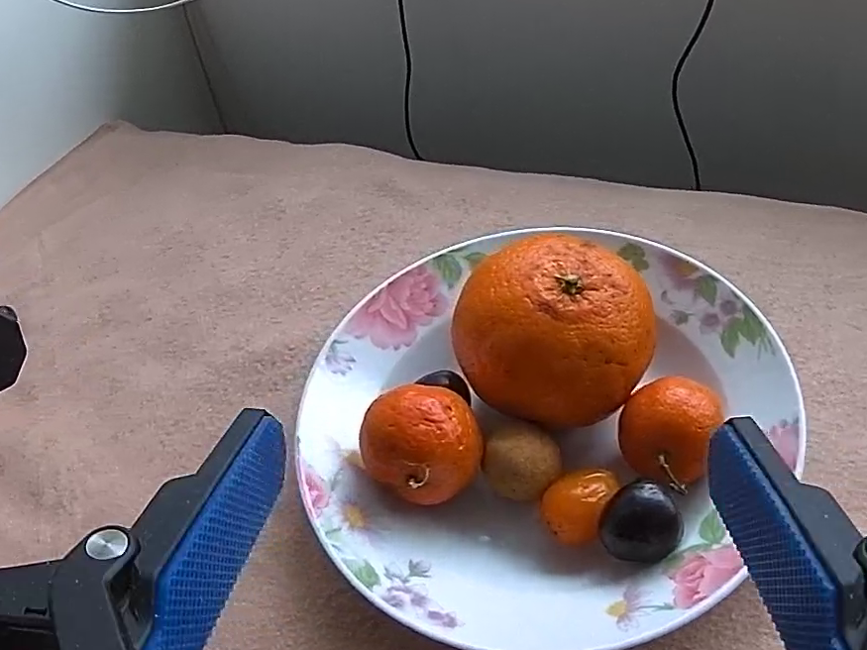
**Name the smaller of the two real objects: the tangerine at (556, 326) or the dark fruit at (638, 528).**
The dark fruit.

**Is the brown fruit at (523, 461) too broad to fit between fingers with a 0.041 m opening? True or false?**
False.

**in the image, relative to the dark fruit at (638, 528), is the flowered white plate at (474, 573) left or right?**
Left.

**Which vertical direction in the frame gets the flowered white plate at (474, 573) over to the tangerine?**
Up.

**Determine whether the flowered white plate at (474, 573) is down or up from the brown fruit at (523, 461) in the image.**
Down.

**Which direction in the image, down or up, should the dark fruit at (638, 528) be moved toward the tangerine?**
Up.

